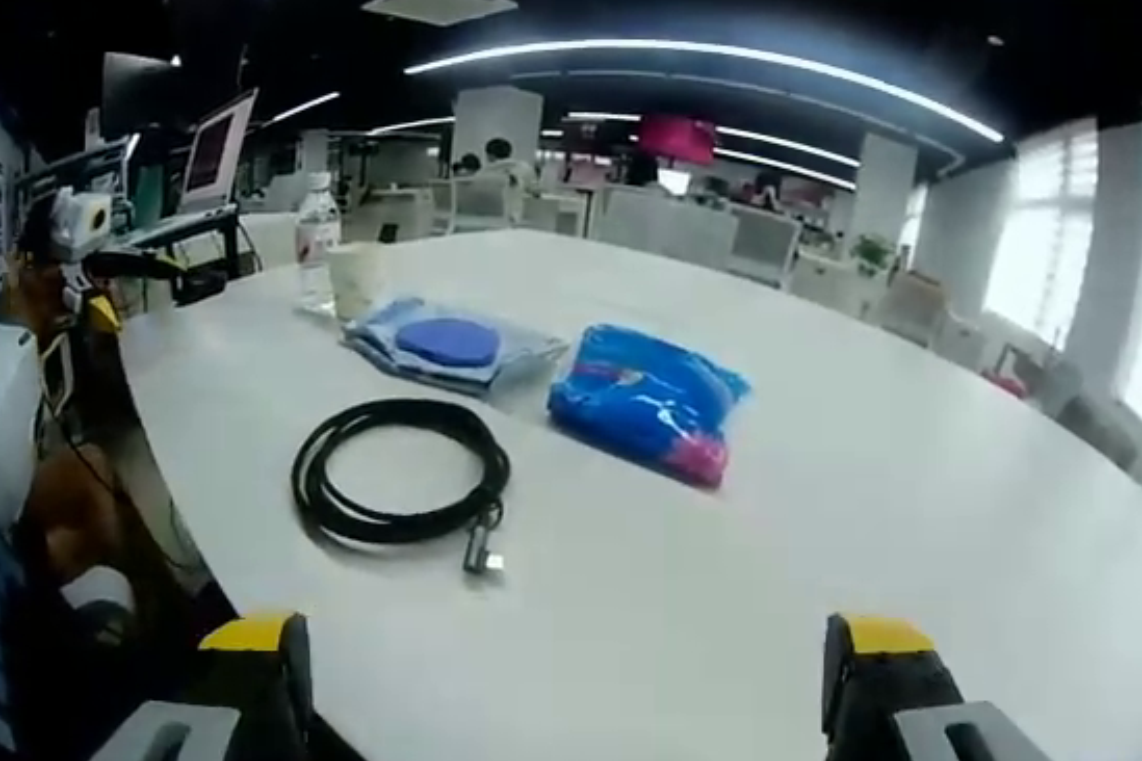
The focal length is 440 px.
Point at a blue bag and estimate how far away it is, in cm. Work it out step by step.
Location: (650, 402)
Edge pixels: (627, 458), (671, 343)
Span in the image = sqrt((671 - 627)**2 + (458 - 343)**2) = 123 px
True span ~ 8.8 cm
Depth = focal length * true span / span in the image = 440 * 8.8 / 123 = 31.5 cm
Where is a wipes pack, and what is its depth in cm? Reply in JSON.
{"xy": [444, 344], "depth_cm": 39.0}
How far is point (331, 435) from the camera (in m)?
0.262
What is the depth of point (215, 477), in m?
0.223
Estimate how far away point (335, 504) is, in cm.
22.2
